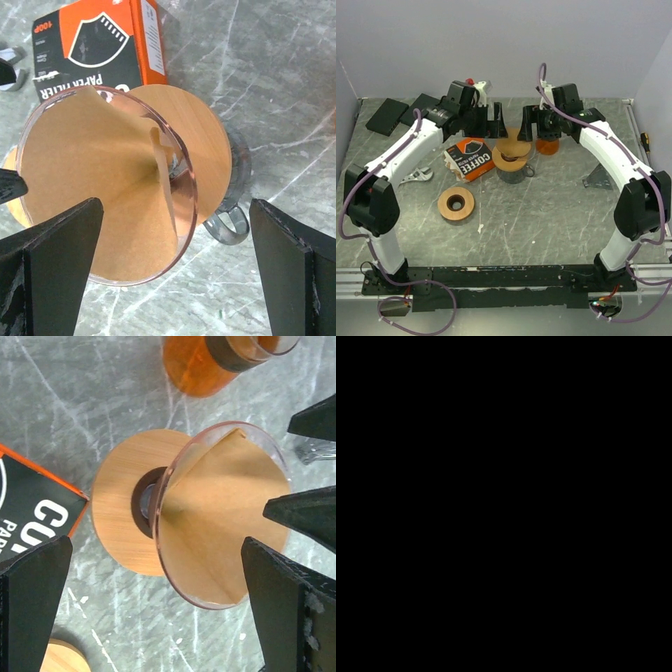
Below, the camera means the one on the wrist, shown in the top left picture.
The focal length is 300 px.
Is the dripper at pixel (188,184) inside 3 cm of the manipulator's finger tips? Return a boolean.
true

